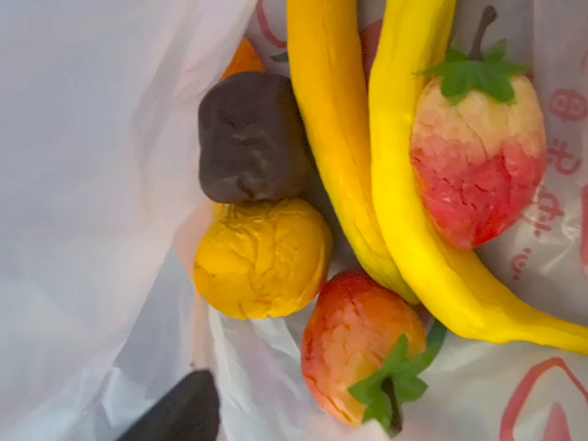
Q: How far back from the lens is the spot at (533, 229)? Tell me briefly.
A: Depth: 184mm.
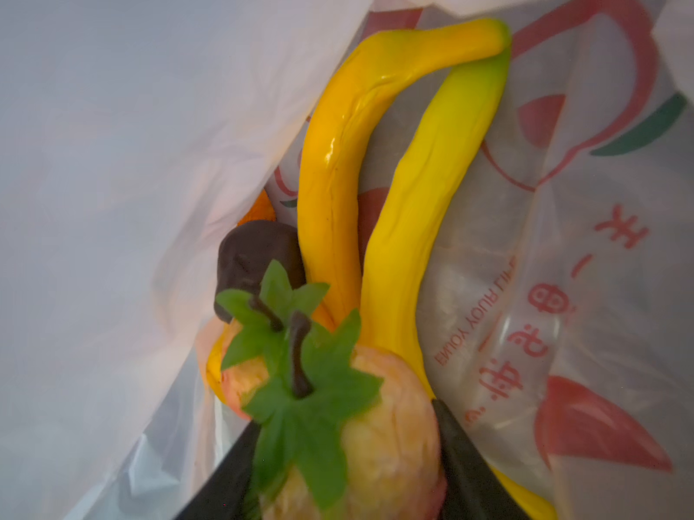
Q: How far back from the lens is the spot at (439, 184)? Tell me briefly.
A: Depth: 120mm.
